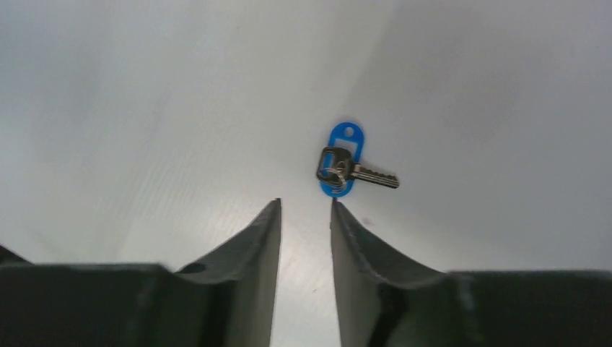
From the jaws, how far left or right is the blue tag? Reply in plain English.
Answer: Approximately 2.7 centimeters right.
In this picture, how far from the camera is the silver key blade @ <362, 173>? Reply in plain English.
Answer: That's 19.9 centimeters.
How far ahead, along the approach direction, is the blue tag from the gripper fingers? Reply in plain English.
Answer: The blue tag is 6.5 centimeters ahead.
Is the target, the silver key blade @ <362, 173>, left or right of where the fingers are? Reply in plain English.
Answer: The answer is right.
